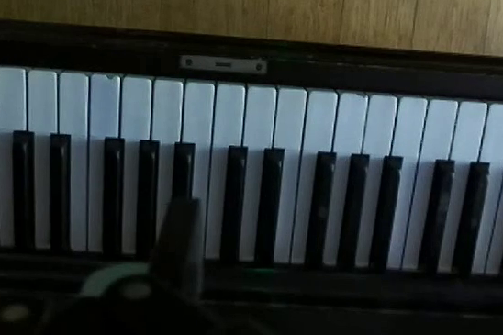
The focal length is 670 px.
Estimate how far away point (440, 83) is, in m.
0.520
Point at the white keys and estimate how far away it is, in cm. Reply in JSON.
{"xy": [261, 116], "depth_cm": 52.5}
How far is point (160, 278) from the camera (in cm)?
12.2
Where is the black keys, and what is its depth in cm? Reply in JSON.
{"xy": [354, 208], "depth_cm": 54.8}
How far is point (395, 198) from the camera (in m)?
0.545
